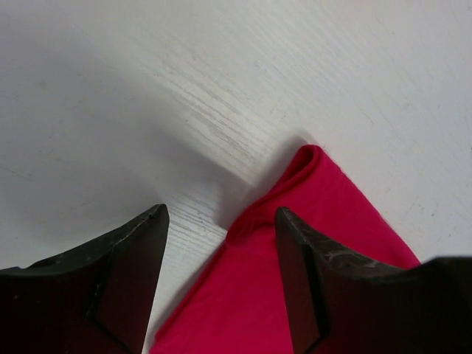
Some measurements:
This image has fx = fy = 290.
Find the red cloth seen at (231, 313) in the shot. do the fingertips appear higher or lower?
higher
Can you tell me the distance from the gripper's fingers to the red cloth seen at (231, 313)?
about 8.6cm
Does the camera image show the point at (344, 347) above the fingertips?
no
